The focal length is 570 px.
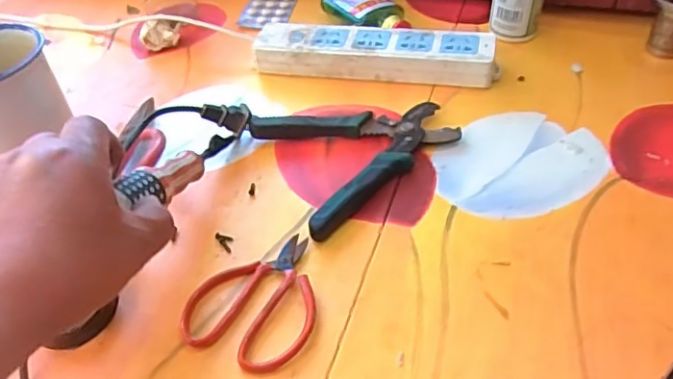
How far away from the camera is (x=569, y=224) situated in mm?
410

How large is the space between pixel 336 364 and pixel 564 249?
0.178 metres

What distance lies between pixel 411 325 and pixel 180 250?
0.177 meters

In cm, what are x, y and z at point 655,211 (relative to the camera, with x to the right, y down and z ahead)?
(23.1, 1.6, 41.4)

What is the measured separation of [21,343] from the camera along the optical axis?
9.89 inches

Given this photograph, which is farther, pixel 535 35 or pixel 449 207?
pixel 535 35

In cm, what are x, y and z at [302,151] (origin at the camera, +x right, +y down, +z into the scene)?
(-2.9, -3.2, 48.7)

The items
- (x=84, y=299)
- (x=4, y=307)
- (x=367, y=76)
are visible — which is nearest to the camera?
(x=4, y=307)

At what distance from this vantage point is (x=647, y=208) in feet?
1.367

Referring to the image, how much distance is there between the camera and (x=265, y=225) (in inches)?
16.88

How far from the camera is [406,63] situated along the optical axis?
20.74 inches

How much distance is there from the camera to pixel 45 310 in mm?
260

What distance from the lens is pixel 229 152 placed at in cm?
49.4

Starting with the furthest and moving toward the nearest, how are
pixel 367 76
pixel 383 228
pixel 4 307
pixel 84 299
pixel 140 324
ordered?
pixel 367 76
pixel 383 228
pixel 140 324
pixel 84 299
pixel 4 307

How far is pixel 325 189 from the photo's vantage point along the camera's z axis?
17.91 inches

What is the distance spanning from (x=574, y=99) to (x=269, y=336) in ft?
1.140

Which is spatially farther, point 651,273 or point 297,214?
point 297,214

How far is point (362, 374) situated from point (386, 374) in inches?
0.53

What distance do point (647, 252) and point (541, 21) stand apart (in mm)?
311

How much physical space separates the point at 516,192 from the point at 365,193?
115mm

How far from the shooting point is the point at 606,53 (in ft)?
1.847

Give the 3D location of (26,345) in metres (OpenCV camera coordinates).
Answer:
(-0.138, 0.069, 0.254)

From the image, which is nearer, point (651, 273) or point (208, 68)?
point (651, 273)
